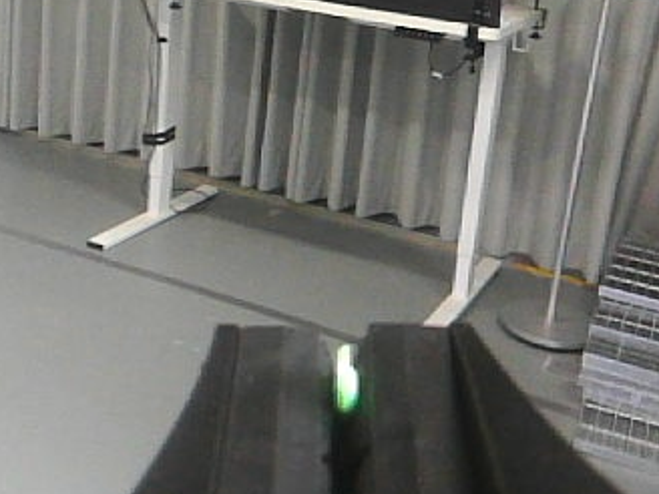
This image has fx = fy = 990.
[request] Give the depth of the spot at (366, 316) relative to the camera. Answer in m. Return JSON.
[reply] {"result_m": 2.68}
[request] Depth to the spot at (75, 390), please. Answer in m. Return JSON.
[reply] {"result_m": 2.23}
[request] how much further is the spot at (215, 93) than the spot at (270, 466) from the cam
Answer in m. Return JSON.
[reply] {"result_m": 3.37}
